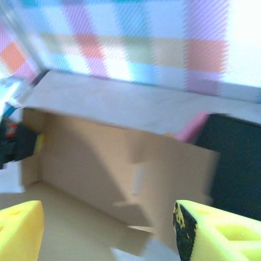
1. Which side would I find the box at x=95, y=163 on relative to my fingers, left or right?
left
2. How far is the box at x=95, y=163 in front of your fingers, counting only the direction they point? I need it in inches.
7.7
